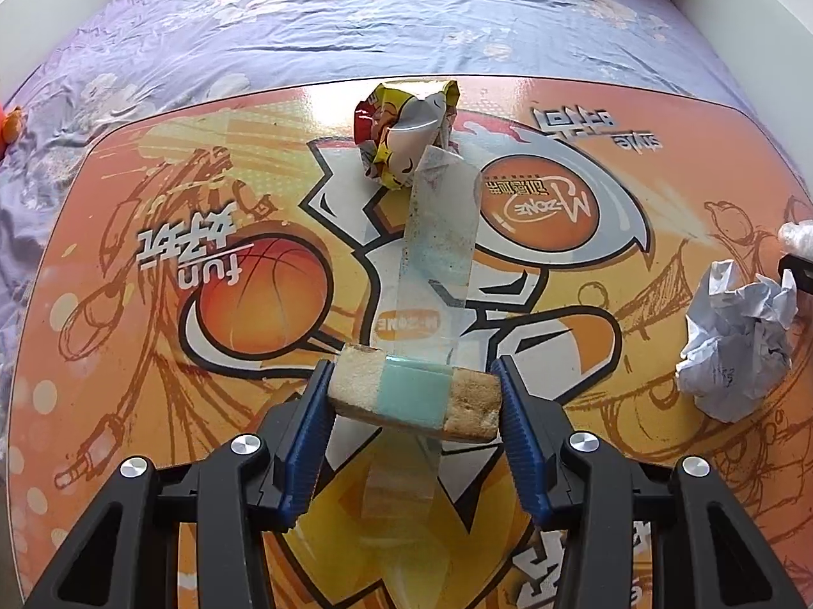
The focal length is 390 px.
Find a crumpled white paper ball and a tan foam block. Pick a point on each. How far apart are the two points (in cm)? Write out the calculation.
Crumpled white paper ball: at (737, 342), depth ≈ 11.1 cm
Tan foam block: at (353, 390), depth ≈ 10.2 cm
Gap across the image ≈ 14.0 cm
Depth gap = 11.1 - 10.2 = 0.9 cm
Total distance = √(gap across the image² + depth gap²) = √(14.0² + 0.9²) = 14.0 cm
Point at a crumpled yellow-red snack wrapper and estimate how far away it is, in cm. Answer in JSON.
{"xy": [405, 131], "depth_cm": 16.3}
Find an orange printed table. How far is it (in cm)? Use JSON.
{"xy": [130, 246], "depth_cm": 15.7}
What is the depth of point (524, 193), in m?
0.180
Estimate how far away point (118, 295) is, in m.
0.144
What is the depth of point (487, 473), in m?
0.118
